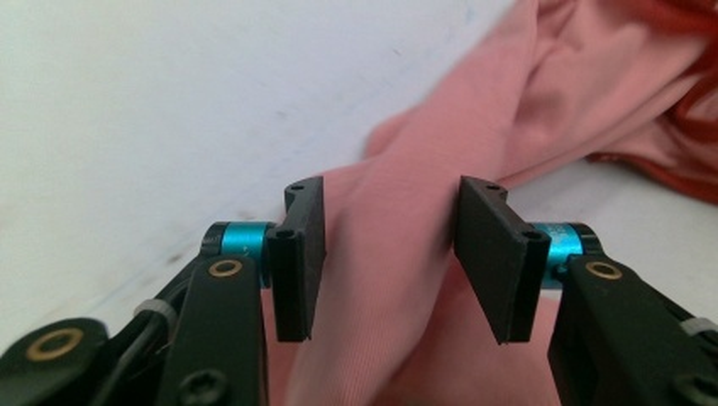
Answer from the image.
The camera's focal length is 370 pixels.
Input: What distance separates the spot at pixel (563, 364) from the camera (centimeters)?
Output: 6.8 cm
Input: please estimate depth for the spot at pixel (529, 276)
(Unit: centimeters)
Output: 7.4 cm
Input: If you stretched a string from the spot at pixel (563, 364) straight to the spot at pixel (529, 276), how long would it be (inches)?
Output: 0.7 in
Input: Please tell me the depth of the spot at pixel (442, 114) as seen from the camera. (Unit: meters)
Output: 0.133 m
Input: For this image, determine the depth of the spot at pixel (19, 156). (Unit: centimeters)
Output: 16.4 cm
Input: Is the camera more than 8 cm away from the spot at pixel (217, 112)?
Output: yes
